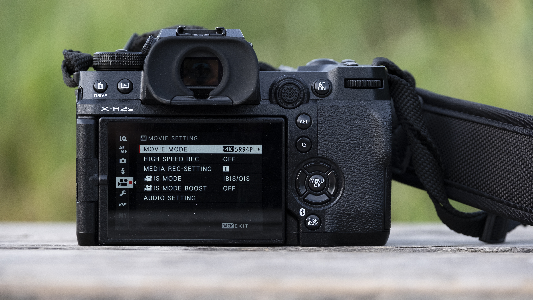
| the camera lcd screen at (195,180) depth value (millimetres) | 260 |
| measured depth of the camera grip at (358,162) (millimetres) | 268 |
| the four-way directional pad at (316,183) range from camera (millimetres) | 267 |
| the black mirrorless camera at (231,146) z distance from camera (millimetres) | 261 |
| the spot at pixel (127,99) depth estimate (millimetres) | 261 |
